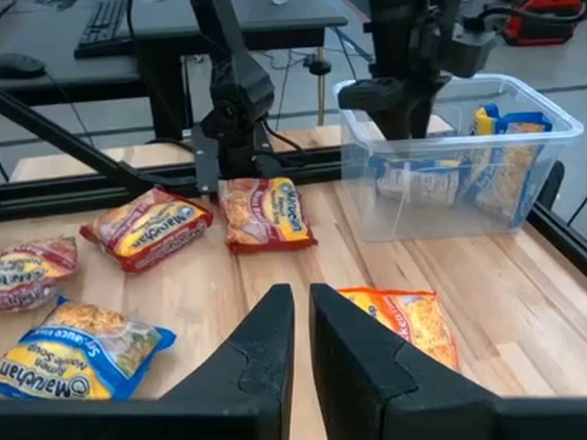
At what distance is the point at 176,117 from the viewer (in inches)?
38.05

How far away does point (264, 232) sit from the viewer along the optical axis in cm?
57.0

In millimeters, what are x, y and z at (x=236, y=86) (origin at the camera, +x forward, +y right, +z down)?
(581, -73, -168)

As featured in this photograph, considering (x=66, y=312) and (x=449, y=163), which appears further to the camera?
(x=449, y=163)

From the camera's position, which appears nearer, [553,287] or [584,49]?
[553,287]

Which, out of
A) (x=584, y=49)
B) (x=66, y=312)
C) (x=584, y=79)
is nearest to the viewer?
(x=66, y=312)

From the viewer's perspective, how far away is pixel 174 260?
1.848 ft

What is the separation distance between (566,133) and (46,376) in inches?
22.70

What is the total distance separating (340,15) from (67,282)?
0.75 metres

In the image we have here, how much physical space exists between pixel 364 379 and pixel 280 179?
585 millimetres

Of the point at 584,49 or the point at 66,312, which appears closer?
the point at 66,312

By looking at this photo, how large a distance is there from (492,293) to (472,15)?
0.960 ft

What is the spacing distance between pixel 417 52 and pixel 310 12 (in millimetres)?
594

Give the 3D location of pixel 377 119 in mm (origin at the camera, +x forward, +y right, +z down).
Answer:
(497, 88, -106)

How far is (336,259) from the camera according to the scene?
1.880 feet

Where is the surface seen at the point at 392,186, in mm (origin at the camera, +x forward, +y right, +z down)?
(536, 110, -38)

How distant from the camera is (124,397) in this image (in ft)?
1.29

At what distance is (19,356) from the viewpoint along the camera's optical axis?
39.7cm

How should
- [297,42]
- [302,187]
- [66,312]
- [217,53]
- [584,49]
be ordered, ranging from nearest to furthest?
[66,312] → [217,53] → [302,187] → [297,42] → [584,49]

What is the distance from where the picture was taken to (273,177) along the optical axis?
665 millimetres

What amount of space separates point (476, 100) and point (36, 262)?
23.78 inches

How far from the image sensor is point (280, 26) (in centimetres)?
93.4

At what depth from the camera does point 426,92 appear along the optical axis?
19.30 inches
